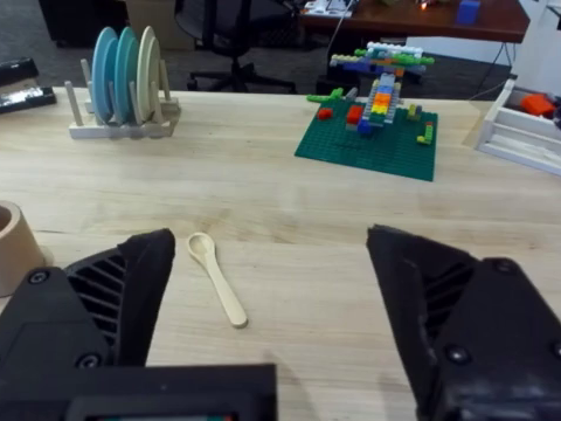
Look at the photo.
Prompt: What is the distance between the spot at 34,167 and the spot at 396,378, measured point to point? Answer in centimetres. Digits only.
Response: 43.8

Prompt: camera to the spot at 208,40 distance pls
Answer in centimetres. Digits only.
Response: 203.8

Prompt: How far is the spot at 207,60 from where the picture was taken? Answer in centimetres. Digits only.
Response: 295.8

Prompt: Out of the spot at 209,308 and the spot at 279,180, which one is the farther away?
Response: spot at 279,180

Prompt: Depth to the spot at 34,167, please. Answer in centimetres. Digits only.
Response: 48.2

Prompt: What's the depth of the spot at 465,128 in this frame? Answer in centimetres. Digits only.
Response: 57.3

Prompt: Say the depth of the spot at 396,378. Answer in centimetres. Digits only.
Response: 30.6

